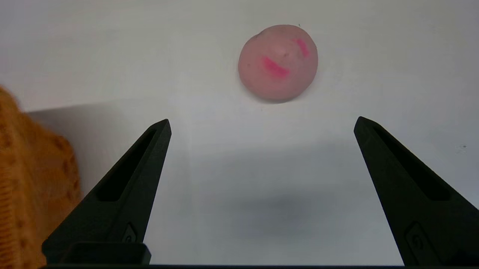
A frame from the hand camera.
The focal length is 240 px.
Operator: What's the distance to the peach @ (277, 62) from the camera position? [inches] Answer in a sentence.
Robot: In this image, the depth of the peach @ (277, 62) is roughly 7.4 in.
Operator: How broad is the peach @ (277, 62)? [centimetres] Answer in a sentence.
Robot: For the peach @ (277, 62), the width is 6.9 cm.
